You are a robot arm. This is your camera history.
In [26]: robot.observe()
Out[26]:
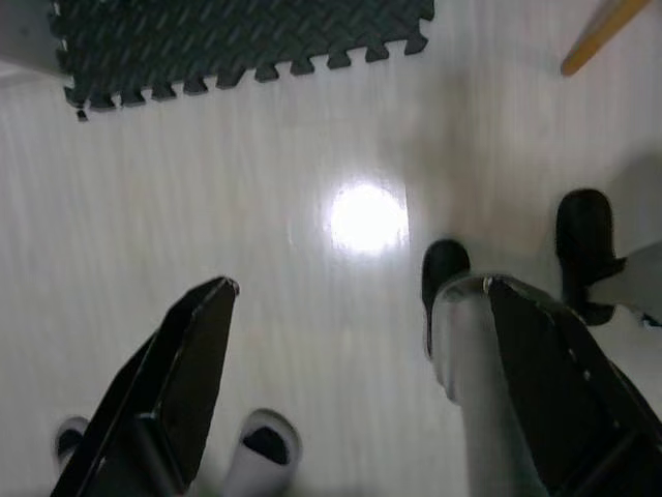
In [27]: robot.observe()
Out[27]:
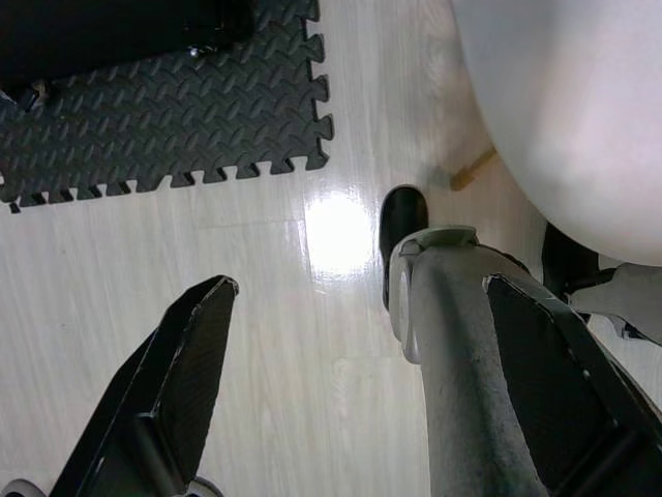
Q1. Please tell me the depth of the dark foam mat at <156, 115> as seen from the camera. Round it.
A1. 63 cm

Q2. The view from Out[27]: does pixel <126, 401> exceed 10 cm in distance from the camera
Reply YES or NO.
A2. NO

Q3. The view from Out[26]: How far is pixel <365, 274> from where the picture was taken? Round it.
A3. 63 cm

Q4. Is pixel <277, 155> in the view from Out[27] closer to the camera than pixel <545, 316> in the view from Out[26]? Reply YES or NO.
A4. NO

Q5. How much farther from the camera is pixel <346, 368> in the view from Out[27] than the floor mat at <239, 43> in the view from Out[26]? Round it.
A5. 10 cm

